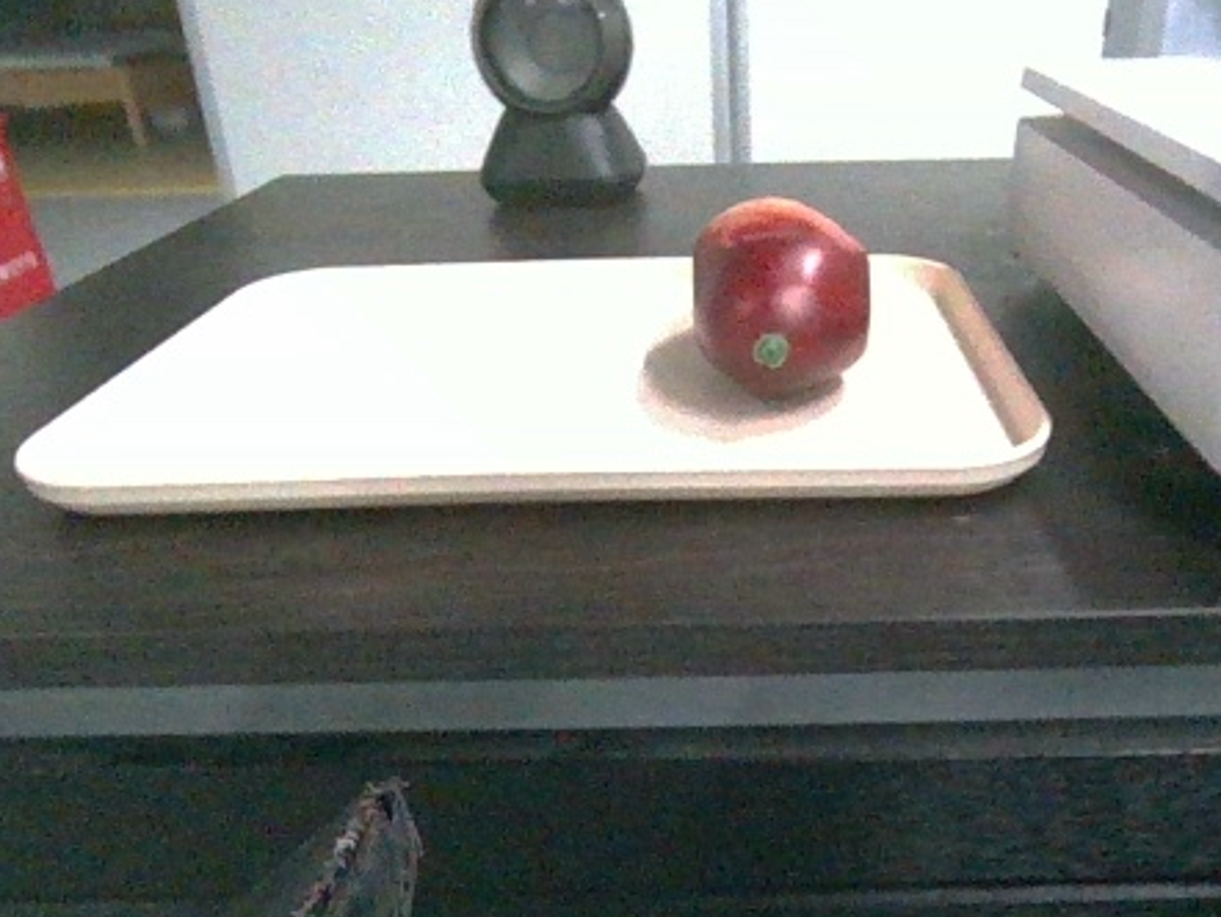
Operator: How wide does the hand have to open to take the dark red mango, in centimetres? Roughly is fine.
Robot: 6
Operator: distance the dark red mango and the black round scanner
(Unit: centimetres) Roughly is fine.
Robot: 39
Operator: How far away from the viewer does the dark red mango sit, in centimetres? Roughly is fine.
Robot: 35
